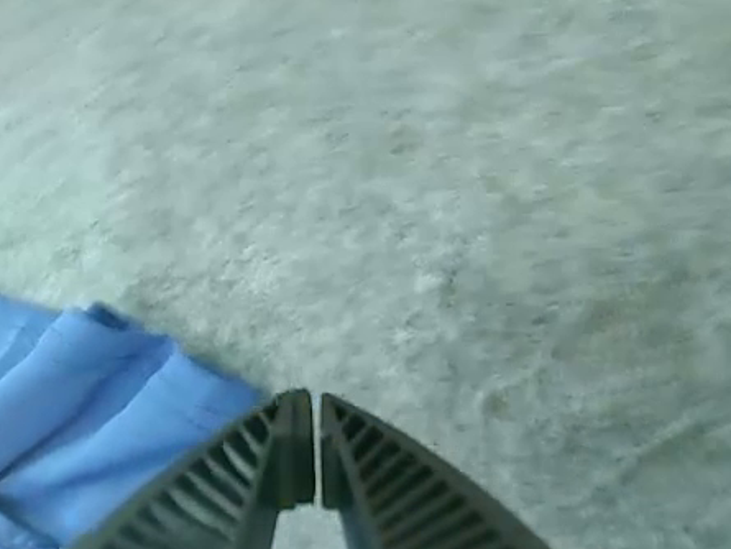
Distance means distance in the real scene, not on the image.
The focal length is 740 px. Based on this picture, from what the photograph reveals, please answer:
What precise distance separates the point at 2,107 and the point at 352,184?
19.2 cm

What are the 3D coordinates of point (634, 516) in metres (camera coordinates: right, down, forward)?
(0.078, 0.070, 0.215)

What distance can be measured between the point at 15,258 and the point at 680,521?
0.902 feet

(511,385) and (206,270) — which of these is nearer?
(511,385)

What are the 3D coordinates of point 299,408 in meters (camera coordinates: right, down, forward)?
(-0.011, 0.023, 0.129)

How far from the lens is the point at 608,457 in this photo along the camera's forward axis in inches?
8.78

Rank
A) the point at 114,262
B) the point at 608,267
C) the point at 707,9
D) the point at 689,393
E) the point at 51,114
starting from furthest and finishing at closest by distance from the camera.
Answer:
1. the point at 51,114
2. the point at 114,262
3. the point at 707,9
4. the point at 608,267
5. the point at 689,393

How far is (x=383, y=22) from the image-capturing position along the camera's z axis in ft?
1.03

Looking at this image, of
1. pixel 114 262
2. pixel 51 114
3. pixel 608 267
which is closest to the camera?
pixel 608 267

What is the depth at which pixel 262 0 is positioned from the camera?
33.8cm

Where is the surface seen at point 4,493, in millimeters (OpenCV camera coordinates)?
(-130, 79, 263)

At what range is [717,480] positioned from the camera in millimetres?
213

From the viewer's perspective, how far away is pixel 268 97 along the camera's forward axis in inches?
12.40

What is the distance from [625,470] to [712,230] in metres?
0.08

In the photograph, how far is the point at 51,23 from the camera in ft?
1.22

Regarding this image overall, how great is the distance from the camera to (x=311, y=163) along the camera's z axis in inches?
11.64

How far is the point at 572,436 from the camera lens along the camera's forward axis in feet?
0.75

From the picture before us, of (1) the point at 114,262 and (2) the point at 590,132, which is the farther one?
(1) the point at 114,262

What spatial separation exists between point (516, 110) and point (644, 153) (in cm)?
4.9

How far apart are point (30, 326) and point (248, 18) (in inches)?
6.44

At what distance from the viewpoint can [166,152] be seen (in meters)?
0.32

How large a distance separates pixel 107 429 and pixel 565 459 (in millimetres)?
153
